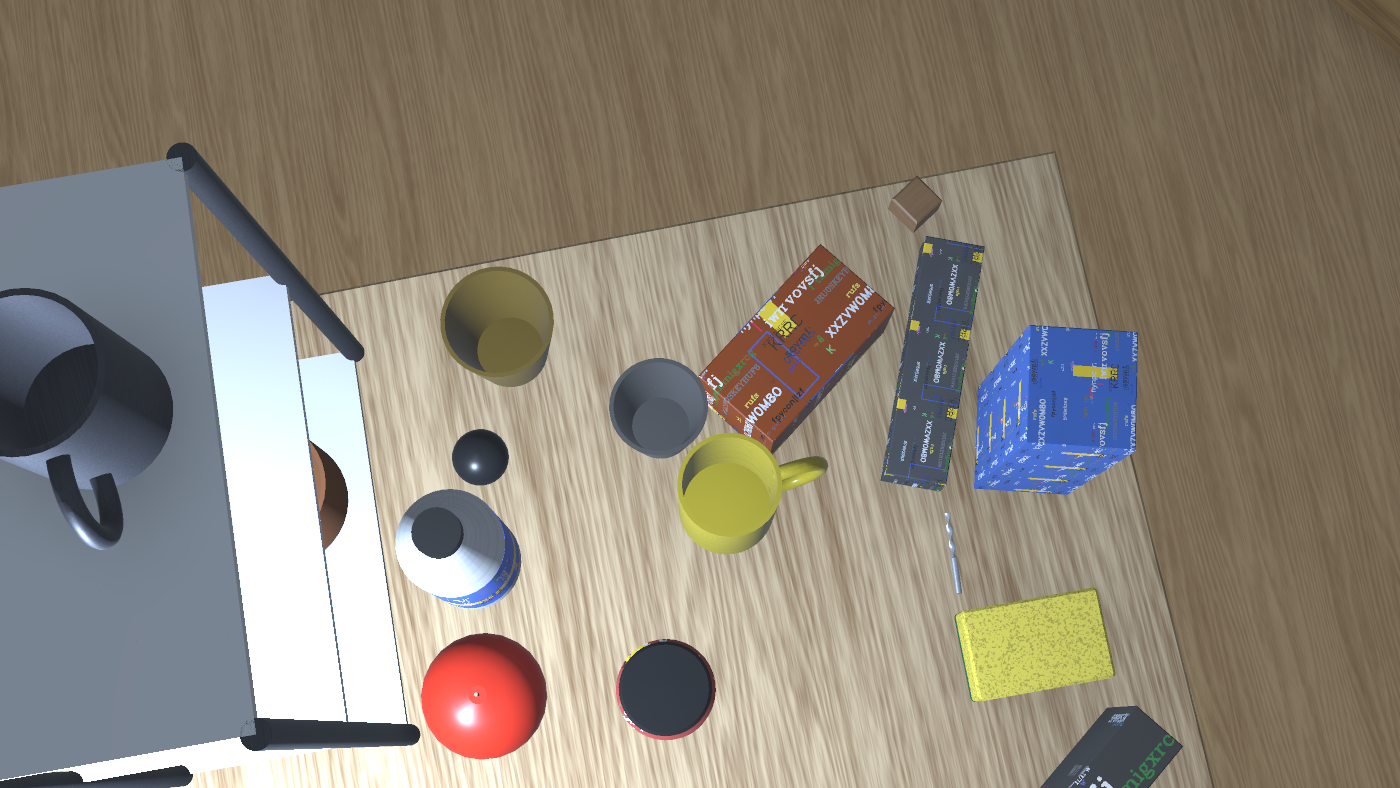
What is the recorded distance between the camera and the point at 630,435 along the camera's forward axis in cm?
124.7

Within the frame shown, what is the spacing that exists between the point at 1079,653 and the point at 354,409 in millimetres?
532

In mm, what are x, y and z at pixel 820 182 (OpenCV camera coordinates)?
(139, -244, 2064)

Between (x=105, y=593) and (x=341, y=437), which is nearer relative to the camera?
(x=105, y=593)

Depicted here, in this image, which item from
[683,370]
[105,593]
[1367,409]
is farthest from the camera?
[1367,409]

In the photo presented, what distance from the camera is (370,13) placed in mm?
2101

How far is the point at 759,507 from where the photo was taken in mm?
1263

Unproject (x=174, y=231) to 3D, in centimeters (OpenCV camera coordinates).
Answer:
(-24.8, -7.7, 84.5)

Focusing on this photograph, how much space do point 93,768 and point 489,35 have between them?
1.258 metres

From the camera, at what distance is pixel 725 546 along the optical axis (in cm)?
120.8

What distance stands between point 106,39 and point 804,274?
1.208 metres

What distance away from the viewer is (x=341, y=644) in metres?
1.241

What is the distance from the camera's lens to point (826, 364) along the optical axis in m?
1.208

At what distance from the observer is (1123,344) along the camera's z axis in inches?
42.67

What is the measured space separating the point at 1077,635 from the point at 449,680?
42.3cm

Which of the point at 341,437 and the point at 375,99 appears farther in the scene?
the point at 375,99

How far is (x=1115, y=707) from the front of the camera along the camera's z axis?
47.81 inches
